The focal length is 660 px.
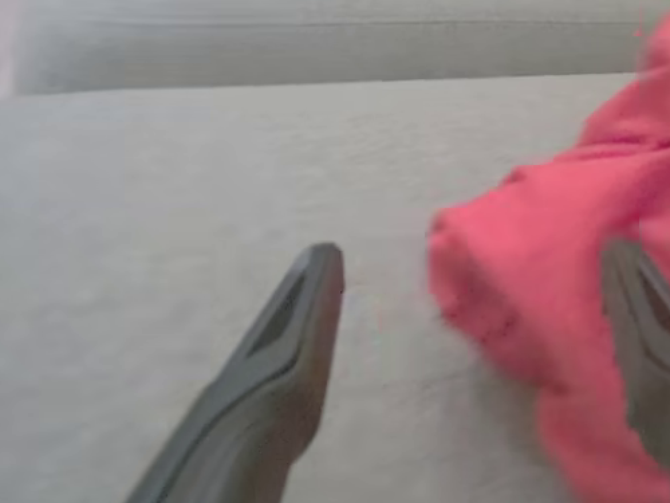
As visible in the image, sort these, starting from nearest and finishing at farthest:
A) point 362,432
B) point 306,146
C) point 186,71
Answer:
point 362,432 → point 306,146 → point 186,71

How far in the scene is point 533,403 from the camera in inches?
6.94

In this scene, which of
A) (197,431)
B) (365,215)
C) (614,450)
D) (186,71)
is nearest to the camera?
(197,431)

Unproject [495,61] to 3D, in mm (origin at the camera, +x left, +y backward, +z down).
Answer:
(-122, -488, -147)

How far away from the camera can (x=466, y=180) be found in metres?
0.253

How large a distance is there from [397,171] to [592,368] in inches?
5.98

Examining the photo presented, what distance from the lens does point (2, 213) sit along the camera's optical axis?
245 mm

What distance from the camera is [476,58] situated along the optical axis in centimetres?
48.6

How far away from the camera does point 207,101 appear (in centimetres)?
31.1

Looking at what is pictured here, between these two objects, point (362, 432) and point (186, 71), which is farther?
point (186, 71)

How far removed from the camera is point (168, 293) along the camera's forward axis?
8.35 inches

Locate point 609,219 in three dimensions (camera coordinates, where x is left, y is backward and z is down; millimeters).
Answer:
(-54, -124, -6)

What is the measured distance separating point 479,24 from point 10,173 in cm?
34.5

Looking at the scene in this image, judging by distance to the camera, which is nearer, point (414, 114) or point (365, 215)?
point (365, 215)

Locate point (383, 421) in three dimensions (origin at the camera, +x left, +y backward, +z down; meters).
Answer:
(-0.013, -0.175, 0.044)

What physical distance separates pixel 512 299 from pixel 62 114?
0.240 m

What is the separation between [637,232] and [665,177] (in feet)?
0.042

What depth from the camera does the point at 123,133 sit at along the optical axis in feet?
0.942

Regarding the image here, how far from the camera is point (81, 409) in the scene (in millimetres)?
183

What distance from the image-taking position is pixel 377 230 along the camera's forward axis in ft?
0.761

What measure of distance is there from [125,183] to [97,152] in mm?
28

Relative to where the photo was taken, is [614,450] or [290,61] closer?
[614,450]

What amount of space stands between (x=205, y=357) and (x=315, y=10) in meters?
0.343
